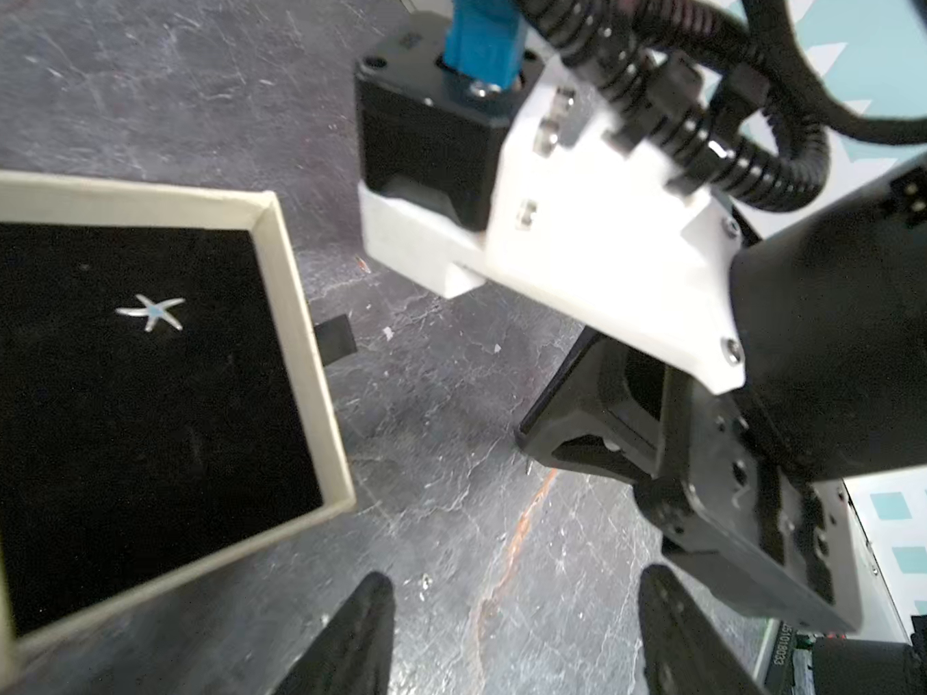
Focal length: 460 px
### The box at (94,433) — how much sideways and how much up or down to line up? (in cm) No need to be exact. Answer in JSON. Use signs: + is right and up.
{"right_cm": -8, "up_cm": 3}

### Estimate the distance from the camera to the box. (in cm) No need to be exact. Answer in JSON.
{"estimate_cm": 9}

